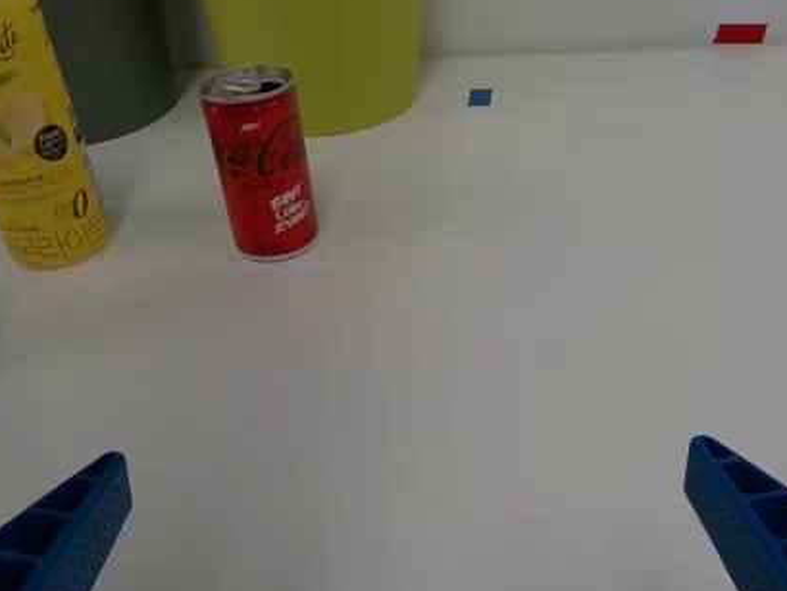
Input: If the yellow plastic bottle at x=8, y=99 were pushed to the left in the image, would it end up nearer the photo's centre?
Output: No
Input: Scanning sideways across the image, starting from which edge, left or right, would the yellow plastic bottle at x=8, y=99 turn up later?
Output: Right
